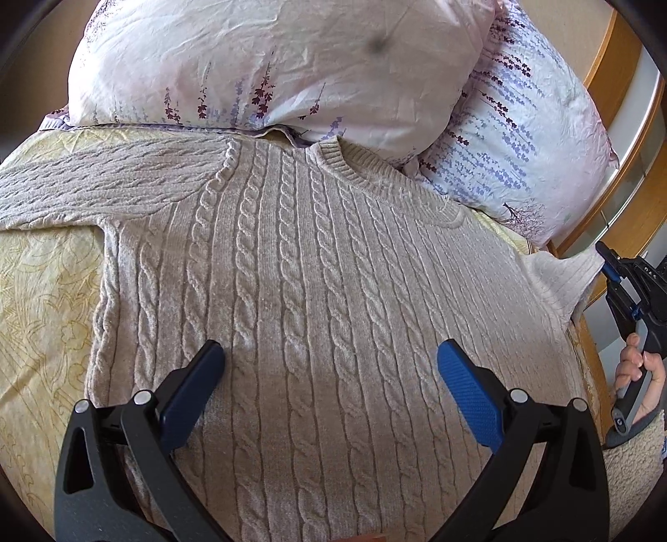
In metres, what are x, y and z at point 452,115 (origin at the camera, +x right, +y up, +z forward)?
(0.182, 0.239, 0.305)

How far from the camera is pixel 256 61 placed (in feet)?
0.550

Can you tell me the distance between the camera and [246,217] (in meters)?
0.168

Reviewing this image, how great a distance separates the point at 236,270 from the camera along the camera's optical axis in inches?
5.31

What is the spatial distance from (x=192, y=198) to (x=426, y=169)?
1.081 ft

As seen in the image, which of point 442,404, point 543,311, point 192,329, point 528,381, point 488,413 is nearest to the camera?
point 488,413

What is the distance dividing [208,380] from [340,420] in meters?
0.062

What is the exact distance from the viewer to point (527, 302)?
258 millimetres

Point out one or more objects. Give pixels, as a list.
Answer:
- yellow patterned bedspread (41, 299)
- beige cable-knit sweater (317, 267)

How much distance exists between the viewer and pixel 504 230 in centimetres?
39.5

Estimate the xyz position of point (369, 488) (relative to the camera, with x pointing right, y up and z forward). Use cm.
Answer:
(1.7, -9.9, 8.5)

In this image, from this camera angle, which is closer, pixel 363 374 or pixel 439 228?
pixel 363 374

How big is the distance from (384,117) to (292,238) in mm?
185

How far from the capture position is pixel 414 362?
143 millimetres

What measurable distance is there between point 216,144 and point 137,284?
169mm

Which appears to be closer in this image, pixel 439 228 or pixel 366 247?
pixel 366 247

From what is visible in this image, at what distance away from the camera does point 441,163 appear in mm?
331

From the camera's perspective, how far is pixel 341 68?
0.188 meters
